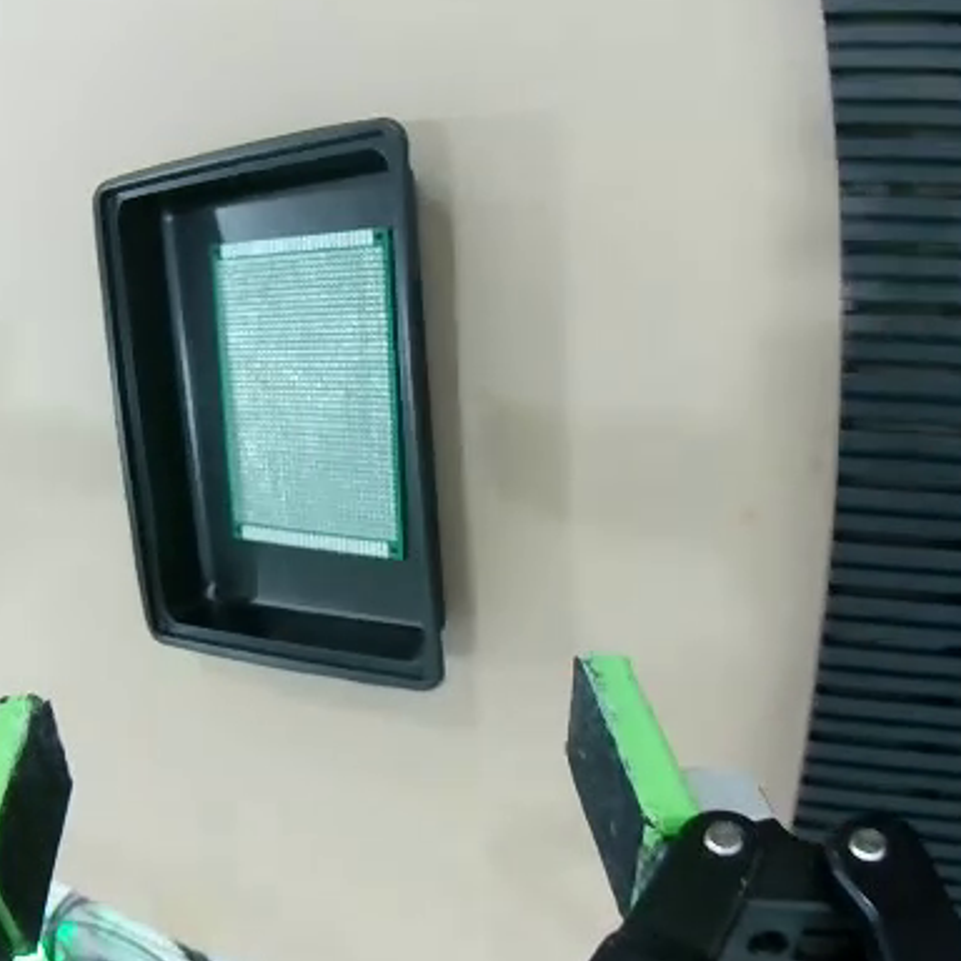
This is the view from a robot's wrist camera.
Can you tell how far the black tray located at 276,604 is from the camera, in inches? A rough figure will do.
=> From where the picture was taken, the black tray located at 276,604 is about 14 in away.
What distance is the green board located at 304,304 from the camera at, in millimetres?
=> Relative to the camera, the green board located at 304,304 sits at a depth of 334 mm.
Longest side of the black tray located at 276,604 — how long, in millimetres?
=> In real life, the black tray located at 276,604 is about 190 mm long.
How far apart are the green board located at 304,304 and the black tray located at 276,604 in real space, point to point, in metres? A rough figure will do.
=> The distance separating the green board located at 304,304 and the black tray located at 276,604 is roughly 0.12 m.
